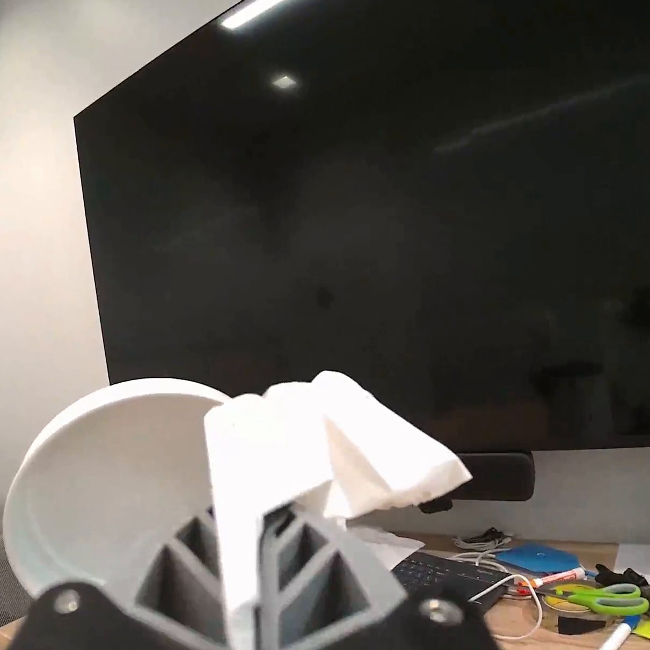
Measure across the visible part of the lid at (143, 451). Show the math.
Actual size ≈ 15.2 cm
Opposite edges: (6, 552), (223, 394)
Apparent size = √((223 - 6)² + (552 - 394)²) = 268 px
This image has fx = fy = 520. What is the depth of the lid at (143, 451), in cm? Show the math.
Distance = focal length × actual size / apparent size = 520 × 15.2 / 268 = 29.5 cm
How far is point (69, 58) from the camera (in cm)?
164.6
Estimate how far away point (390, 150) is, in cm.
87.1
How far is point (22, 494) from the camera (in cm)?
27.9
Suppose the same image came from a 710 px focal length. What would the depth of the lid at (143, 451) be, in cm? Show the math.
Distance = focal length × actual size / apparent size = 710 × 15.2 / 268 = 40.3 cm
